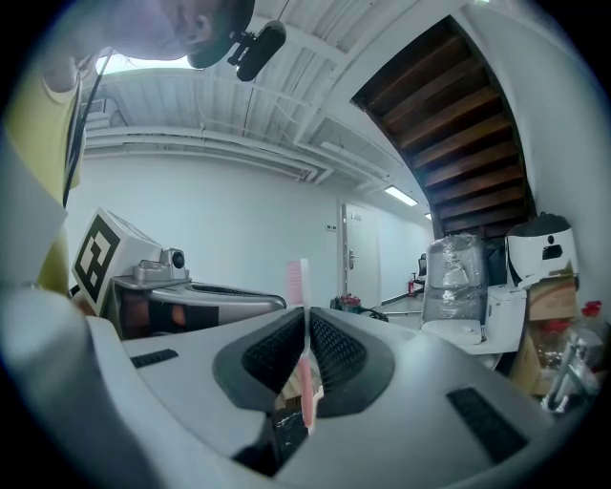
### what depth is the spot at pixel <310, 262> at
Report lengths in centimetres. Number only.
213.1

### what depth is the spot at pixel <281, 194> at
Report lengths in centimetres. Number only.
207.1

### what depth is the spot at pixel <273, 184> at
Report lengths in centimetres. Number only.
203.6

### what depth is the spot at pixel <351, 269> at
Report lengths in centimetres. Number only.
245.3

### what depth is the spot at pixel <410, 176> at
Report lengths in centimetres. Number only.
231.7

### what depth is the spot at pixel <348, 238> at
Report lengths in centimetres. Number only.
251.4

